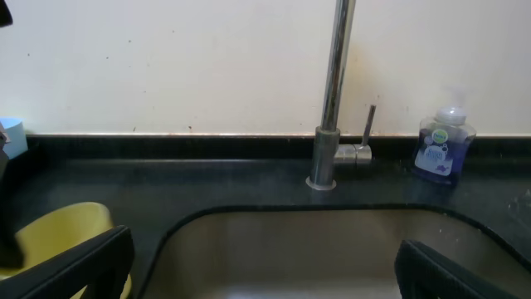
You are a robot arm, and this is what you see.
**Question:** To wedge a folded napkin into the gap between the chrome faucet and the blue soap bottle located at (446, 149), which side of the chrome faucet should it go against, from the camera's view: left or right?
1. right
2. left
**Answer:** 1. right

**Question:** Suppose the gripper picks items starting from the bottom of the frame and working up. Which of the chrome faucet or the blue soap bottle located at (446, 149) does it pick second?
1. the blue soap bottle
2. the chrome faucet
**Answer:** 2. the chrome faucet

**Question:** If a gradient fades the image to black at its top edge, which of the blue soap bottle located at (446, 149) or the chrome faucet would be dimmed more?
1. the chrome faucet
2. the blue soap bottle
**Answer:** 1. the chrome faucet

**Question:** Imagine wiping the image blank with a sideways stroke beginning at the right border. Does the side lever vanish ahead of the centre point?
1. no
2. yes
**Answer:** 2. yes

**Question:** A tool is carried from the blue soap bottle located at (446, 149) straight over to the chrome faucet. Does it head left or right in the picture?
1. left
2. right
**Answer:** 1. left

**Question:** If the side lever were removed, would the number of items to the left of the gripper, from the camera's view, go down?
1. no
2. yes
**Answer:** 1. no

